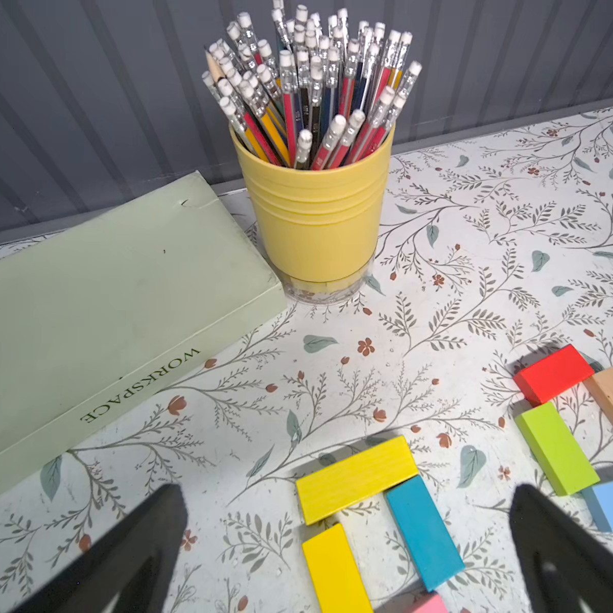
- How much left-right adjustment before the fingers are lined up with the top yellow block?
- 0.7 centimetres to the right
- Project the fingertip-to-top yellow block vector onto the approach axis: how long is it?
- 11.2 centimetres
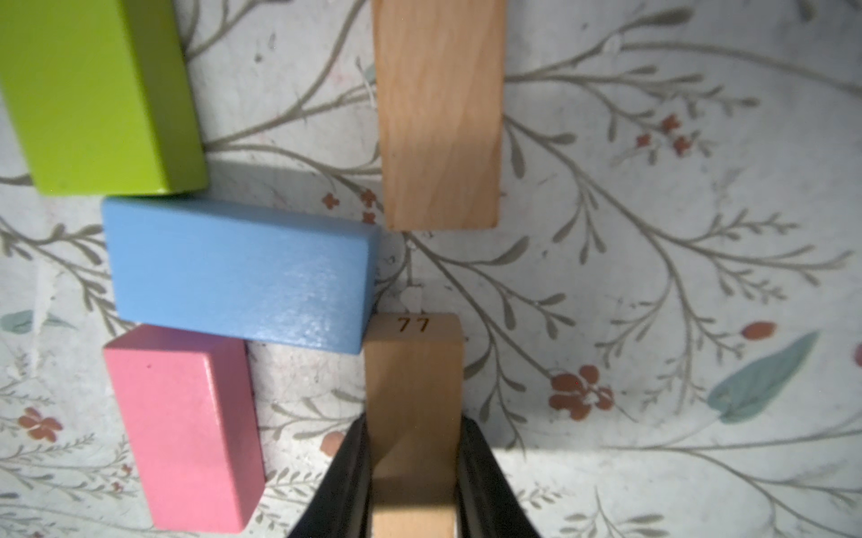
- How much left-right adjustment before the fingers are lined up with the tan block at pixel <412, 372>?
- 0.2 centimetres to the left
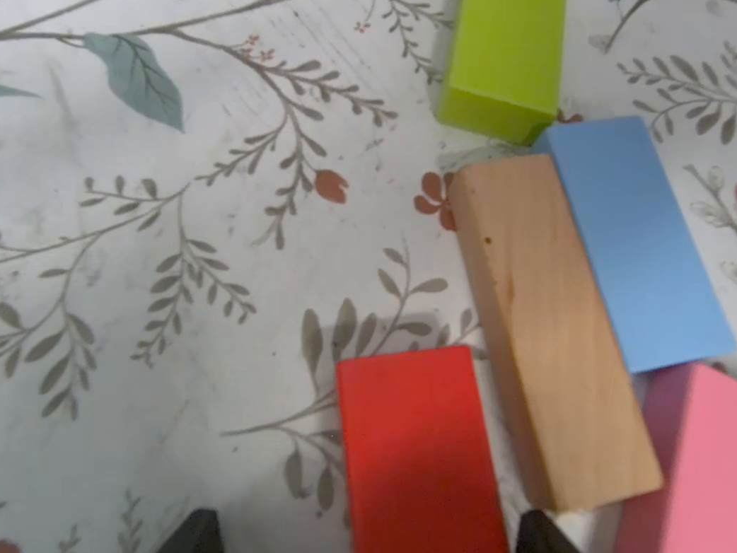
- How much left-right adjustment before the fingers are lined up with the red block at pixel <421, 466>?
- 1.1 centimetres to the right
